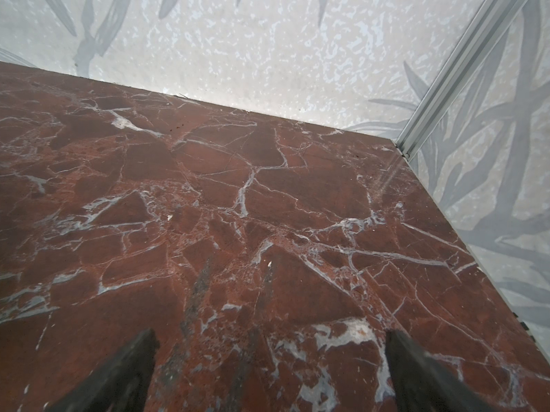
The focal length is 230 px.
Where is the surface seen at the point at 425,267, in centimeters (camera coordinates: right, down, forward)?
(15.8, 6.1, 25.0)

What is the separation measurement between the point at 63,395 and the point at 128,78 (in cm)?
42.2

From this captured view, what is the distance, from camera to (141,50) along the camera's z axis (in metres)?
0.36

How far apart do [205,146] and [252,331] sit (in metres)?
0.22

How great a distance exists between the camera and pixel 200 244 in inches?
8.06

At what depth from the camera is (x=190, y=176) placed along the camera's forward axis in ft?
0.85

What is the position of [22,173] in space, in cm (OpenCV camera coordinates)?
(-23.6, -2.9, 20.9)

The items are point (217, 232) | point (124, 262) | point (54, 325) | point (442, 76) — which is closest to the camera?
point (54, 325)

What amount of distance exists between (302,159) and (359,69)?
0.671 ft

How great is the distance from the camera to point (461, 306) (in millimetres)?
227

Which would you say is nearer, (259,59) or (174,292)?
(174,292)

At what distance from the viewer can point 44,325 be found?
14.0cm

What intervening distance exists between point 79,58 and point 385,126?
0.55 m

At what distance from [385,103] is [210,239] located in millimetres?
414

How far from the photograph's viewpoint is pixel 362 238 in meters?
0.26

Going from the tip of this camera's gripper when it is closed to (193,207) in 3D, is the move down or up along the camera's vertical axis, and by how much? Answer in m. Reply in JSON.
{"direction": "up", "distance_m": 0.049}

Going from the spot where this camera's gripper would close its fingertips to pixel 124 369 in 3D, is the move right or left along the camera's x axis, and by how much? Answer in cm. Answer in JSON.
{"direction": "left", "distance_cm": 4.4}

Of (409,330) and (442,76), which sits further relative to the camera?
(442,76)

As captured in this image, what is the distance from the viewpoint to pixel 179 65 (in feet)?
1.25

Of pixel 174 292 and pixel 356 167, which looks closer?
pixel 174 292

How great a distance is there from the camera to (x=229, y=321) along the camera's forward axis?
168mm

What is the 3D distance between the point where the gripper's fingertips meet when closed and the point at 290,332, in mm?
89

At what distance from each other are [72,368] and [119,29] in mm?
416

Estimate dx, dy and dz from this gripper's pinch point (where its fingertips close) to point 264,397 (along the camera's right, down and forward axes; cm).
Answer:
(-0.3, 6.1, 5.0)

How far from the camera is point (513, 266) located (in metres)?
0.31

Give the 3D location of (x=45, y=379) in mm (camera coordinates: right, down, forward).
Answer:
(-128, 91, 125)

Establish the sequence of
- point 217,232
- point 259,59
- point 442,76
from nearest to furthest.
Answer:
point 217,232 → point 259,59 → point 442,76
